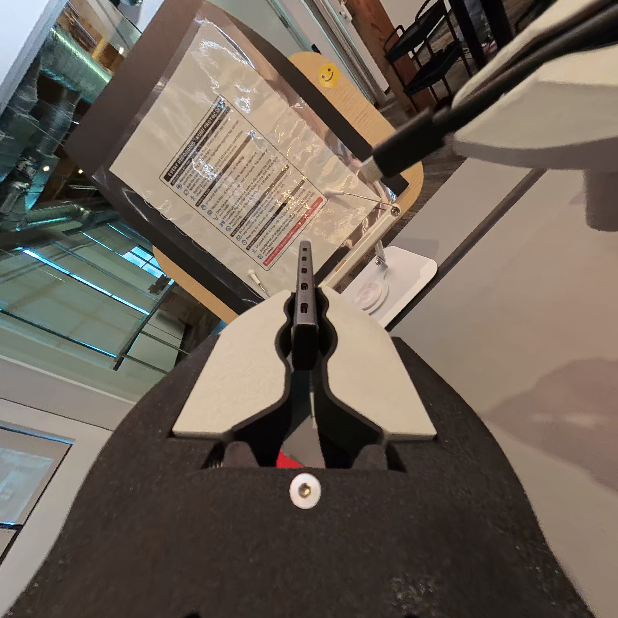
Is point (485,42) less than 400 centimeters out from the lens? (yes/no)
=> Yes
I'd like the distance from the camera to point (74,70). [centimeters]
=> It's 275.9 centimeters away.
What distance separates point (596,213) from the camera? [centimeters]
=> It's about 8.0 centimeters away.
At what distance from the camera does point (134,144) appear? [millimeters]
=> That's 321 millimeters.
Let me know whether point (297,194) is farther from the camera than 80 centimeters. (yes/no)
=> No
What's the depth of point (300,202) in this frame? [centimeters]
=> About 34.4 centimeters from the camera.
